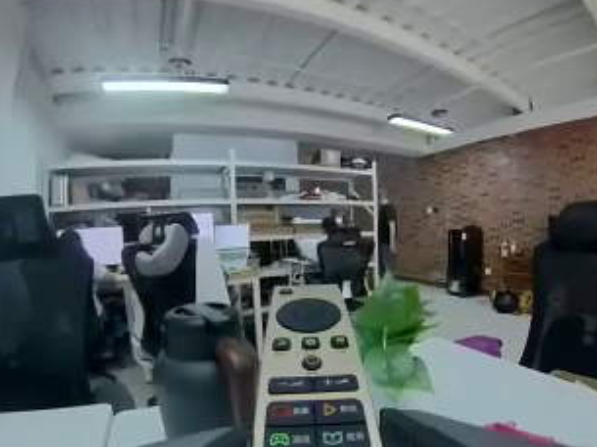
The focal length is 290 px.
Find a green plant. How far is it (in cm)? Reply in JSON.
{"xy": [394, 330], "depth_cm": 39.8}
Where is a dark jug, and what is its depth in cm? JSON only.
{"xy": [198, 373], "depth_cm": 30.2}
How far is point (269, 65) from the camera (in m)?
2.860
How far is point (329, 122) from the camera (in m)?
4.132
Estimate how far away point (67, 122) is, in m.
2.614
